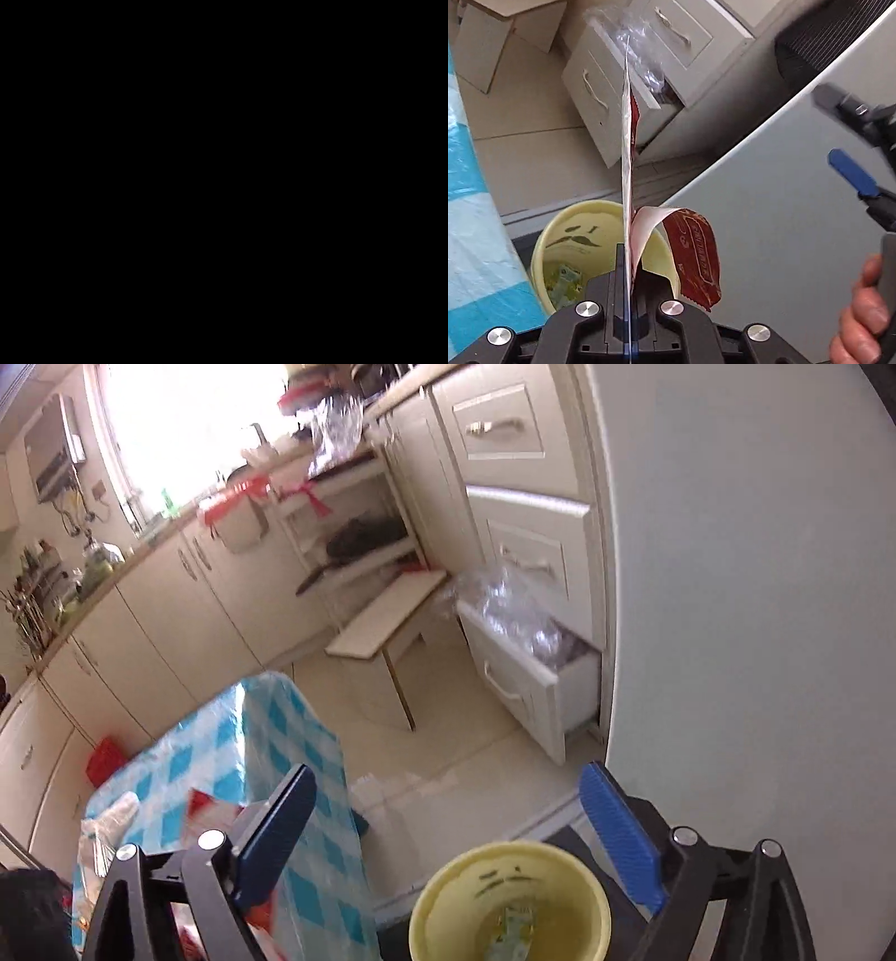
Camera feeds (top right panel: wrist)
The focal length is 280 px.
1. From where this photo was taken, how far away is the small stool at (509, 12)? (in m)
0.497 m
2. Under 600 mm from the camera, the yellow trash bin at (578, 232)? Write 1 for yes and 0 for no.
1
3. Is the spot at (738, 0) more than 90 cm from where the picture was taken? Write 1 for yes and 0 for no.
0
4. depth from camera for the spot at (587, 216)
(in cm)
39.5 cm
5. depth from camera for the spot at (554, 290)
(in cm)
44.3 cm
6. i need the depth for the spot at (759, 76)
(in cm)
62.2 cm
